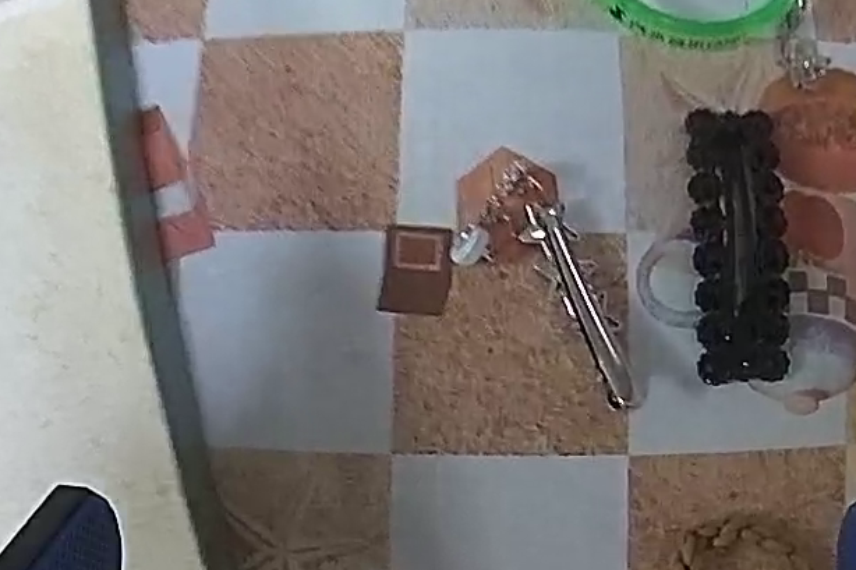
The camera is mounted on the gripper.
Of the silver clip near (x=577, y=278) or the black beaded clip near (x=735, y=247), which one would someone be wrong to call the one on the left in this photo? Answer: the black beaded clip
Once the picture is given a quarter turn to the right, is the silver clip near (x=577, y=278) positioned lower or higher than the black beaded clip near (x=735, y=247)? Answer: higher
